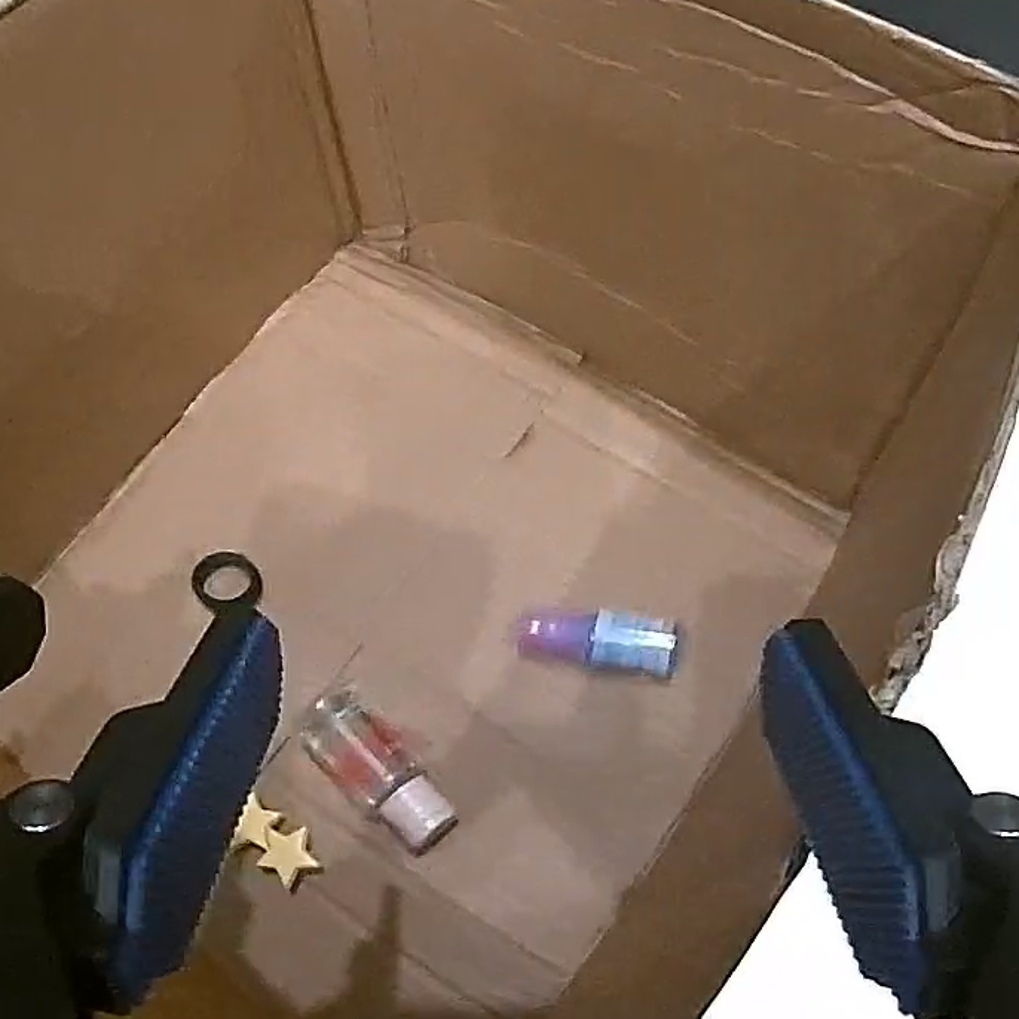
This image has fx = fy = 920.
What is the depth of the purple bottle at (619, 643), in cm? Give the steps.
Real span ≈ 6.3 cm
Endpoints: (517, 628), (678, 652)
Span in the image = √((678 - 517)² + (652 - 628)²) = 163 px
Distance from the camera = focal length · real span / span in the image = 920 · 6.3 / 163 = 35.6 cm
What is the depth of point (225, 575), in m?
0.359
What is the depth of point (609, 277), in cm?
34.3
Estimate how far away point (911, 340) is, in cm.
26.5
